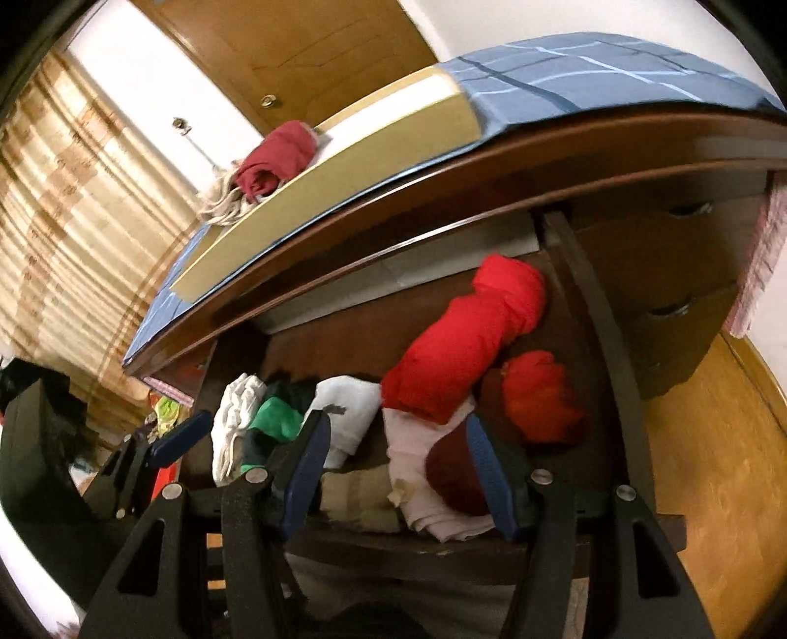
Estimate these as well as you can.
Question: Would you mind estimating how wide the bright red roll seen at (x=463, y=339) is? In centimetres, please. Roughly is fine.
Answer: 5

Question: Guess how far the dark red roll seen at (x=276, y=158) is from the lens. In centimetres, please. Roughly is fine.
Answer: 25

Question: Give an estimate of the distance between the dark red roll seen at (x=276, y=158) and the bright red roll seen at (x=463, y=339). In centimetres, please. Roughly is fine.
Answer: 25

